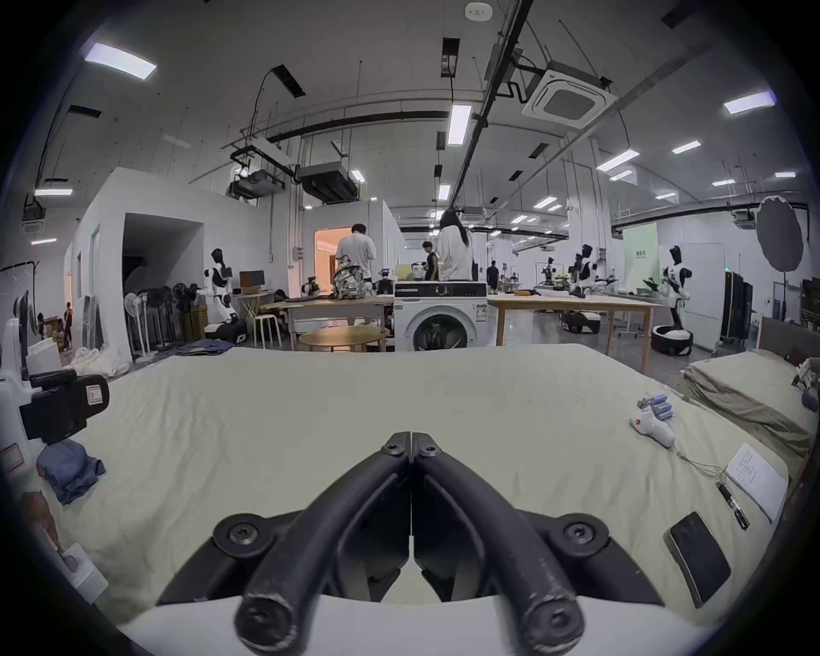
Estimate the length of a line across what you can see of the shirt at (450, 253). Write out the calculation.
True size: about 39.5 cm
Endpoints: (436, 253), (472, 253)
Apparent size = 472 - 436 = 36 px
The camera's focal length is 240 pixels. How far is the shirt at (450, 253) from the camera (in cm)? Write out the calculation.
Depth = focal length * true size / apparent size = 240 * 39.5 / 36 = 263.3 cm
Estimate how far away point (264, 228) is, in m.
5.395
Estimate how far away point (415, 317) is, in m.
1.510
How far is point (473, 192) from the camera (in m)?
8.000
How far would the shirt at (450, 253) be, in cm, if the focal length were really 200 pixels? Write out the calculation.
Depth = focal length * true size / apparent size = 200 * 39.5 / 36 = 219.4 cm
